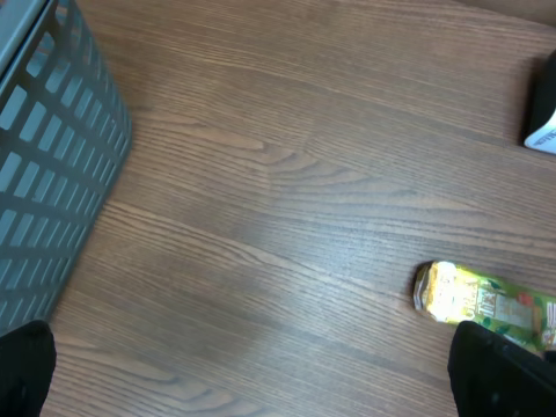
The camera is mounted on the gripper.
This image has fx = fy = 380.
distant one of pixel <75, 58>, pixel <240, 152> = pixel <240, 152>
